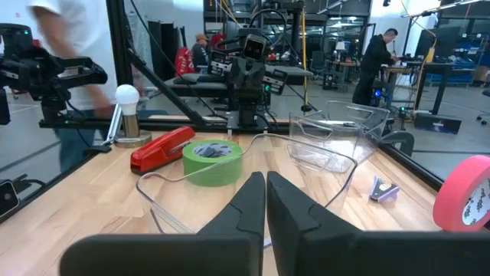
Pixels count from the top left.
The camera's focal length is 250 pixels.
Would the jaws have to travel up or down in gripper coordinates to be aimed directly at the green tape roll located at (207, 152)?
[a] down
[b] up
a
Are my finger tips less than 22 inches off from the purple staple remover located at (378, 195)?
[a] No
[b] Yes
b
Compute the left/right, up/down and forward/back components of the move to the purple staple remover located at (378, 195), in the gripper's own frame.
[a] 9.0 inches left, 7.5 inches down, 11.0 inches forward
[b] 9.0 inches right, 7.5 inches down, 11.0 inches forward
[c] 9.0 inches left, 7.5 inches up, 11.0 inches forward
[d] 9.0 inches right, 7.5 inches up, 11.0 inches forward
b
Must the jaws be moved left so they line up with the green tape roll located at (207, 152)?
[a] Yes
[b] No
a
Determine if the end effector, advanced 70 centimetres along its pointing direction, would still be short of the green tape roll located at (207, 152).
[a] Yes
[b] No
b
